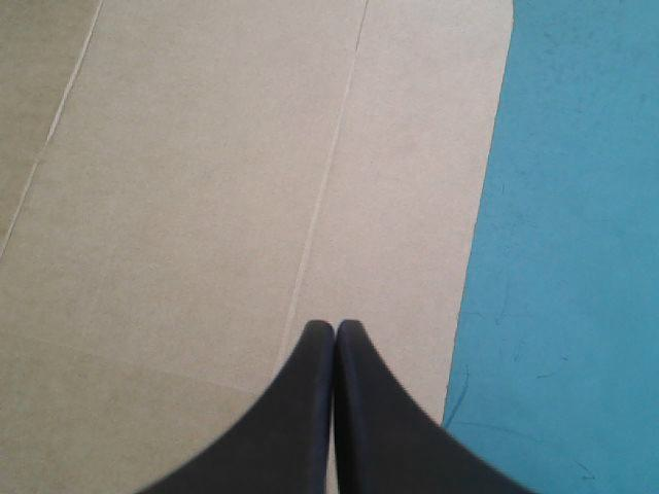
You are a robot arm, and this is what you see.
### Which object lies further away from the lens, the spot at (69,465) or the spot at (55,104)?
the spot at (55,104)

### i need the depth for the lid panel at pixel (205,185)
33.2 centimetres

### Work out how far the cover at pixel (577,257) is from the camera's viewpoint.
31.3 centimetres

